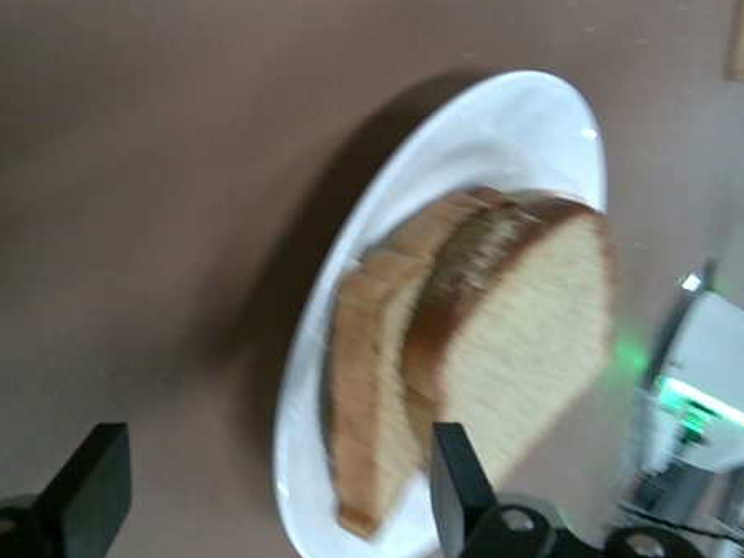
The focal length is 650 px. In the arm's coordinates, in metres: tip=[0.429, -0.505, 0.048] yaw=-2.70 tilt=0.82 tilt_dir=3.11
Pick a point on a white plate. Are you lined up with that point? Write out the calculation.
White plate: pixel (520, 130)
Spot straight below the gripper: (164, 351)
Offset right in the picture ≈ 0.161 m
Offset up in the picture ≈ 0.039 m
Picture right, in the arm's axes = (cos(yaw), sin(yaw)) = (cos(-2.70), sin(-2.70)) = (-0.904, -0.427)
Picture up, in the arm's axes = (-sin(yaw), cos(yaw)) = (0.427, -0.904)
Move = offset right · picture right + offset up · picture up = 0.161 · (-0.904, -0.427) + 0.039 · (0.427, -0.904) = (-0.129, -0.104) m
Target = tip + move = (0.429, -0.505) + (-0.129, -0.104) = (0.300, -0.609) m
Length of the move = √((-0.129)² + (-0.104)²) = 0.166 m
Lined up (within 0.02 m)? 0.166 ≥ 0.02, so no
